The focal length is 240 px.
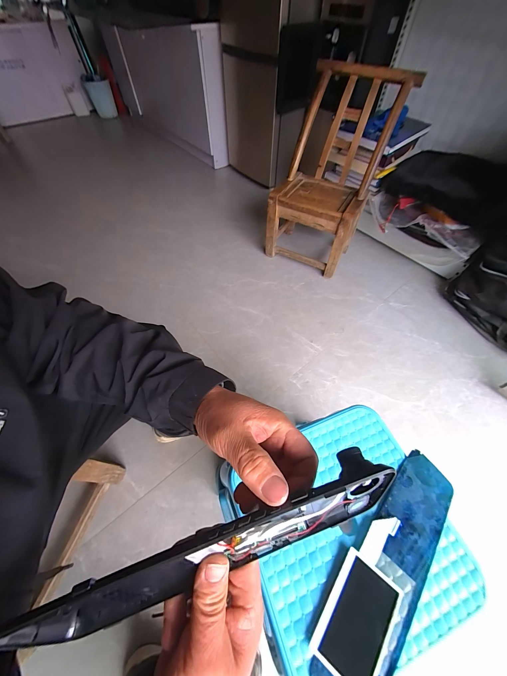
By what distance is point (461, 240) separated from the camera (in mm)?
1002

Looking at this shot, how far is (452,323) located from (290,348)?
29.25 inches

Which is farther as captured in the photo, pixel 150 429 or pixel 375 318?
pixel 375 318

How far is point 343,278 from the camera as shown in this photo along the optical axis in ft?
3.987

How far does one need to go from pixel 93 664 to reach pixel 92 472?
0.408m

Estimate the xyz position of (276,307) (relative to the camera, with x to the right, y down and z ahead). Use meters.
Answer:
(0.111, -0.143, 1.118)

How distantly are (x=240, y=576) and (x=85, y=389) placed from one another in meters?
0.259

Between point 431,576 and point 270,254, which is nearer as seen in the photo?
point 431,576

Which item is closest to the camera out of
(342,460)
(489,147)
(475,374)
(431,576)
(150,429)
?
(342,460)

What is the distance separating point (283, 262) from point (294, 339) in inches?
19.08

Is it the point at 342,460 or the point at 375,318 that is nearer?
the point at 342,460

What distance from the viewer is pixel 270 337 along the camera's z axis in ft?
3.385

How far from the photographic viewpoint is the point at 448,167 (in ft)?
3.407

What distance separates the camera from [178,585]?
0.651ft

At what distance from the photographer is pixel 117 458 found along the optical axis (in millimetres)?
752

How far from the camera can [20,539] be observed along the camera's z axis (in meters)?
0.193

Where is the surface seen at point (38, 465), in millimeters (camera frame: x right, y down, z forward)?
(-189, 112, 208)

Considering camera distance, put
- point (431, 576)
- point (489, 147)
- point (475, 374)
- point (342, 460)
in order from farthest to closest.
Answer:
point (489, 147) > point (475, 374) > point (431, 576) > point (342, 460)

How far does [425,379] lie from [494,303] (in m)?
0.415

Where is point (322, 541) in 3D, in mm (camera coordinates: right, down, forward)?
(90, 266, 311)

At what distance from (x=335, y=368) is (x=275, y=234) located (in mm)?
712

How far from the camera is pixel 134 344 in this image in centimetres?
29.0

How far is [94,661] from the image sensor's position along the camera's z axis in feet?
1.775
